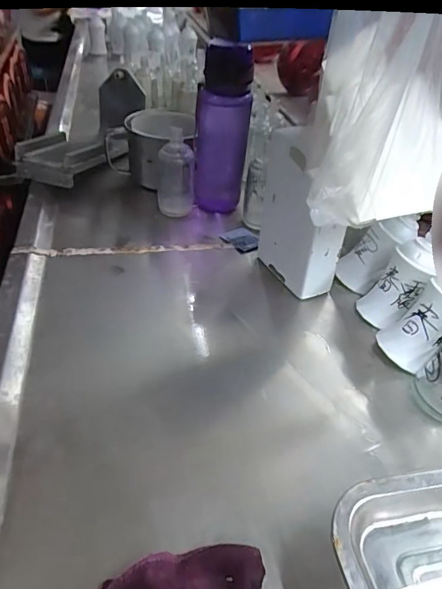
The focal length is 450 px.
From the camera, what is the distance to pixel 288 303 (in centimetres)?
56.4

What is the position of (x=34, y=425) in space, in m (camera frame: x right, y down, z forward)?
(-0.162, 0.113, 0.390)

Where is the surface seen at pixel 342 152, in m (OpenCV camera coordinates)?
(0.092, -0.107, 0.338)

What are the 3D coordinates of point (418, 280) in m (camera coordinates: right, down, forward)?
(0.211, -0.015, 0.480)

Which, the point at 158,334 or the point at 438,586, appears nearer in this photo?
the point at 438,586

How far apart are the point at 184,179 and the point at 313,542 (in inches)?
20.15

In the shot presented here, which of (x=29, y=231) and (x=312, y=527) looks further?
(x=29, y=231)

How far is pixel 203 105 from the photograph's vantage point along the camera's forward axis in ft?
2.120

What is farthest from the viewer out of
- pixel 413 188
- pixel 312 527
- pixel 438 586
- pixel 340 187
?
pixel 312 527

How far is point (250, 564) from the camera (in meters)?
0.285

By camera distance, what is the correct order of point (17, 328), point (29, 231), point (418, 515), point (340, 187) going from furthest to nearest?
point (29, 231) > point (17, 328) > point (340, 187) > point (418, 515)

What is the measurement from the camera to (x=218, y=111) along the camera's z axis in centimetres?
64.2

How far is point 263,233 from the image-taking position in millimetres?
613

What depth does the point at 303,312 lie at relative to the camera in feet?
1.849

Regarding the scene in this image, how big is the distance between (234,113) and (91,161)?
25.6cm

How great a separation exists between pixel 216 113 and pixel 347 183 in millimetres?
356

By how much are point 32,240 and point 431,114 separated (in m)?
0.472

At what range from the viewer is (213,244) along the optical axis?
0.627 meters

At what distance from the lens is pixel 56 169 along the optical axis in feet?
2.319

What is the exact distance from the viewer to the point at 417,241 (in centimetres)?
49.0

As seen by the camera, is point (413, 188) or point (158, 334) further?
point (158, 334)

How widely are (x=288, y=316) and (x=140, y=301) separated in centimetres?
18.7

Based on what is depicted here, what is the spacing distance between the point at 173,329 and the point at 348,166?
0.305m
